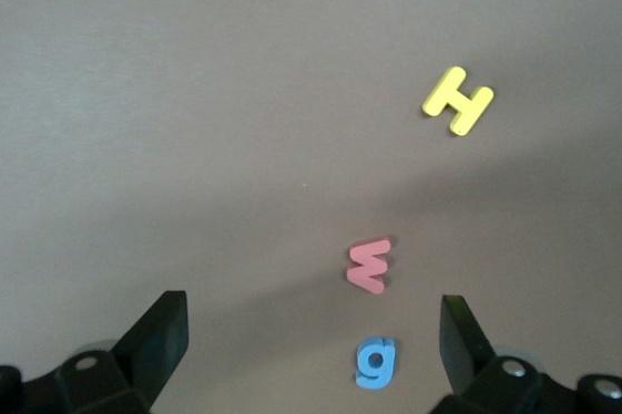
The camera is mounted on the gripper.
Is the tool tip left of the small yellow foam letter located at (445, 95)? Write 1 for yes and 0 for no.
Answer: 1
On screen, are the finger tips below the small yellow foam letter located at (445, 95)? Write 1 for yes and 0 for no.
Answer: 1.
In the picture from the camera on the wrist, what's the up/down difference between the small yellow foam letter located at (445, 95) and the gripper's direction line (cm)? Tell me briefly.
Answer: Offset is 8.8 cm up.
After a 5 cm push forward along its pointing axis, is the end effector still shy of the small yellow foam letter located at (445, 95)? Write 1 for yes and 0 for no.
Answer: 1
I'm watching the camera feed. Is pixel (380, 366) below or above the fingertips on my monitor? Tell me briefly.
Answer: Pixel (380, 366) appears below the fingertips in the picture.
